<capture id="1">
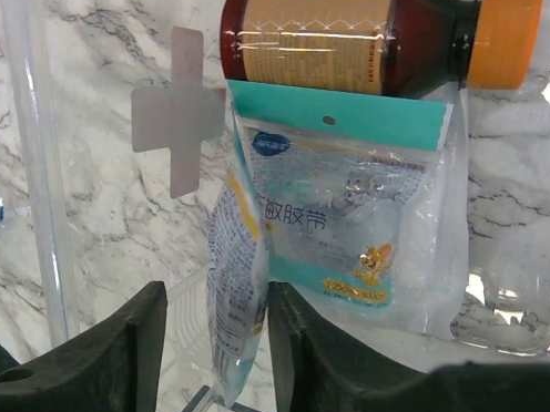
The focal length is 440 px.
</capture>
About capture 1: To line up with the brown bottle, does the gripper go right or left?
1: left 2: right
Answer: 2
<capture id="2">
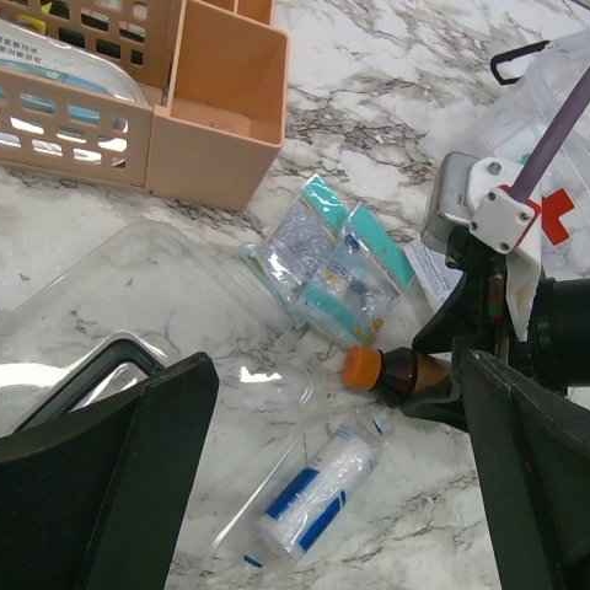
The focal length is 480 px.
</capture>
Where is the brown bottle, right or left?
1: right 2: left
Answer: 1
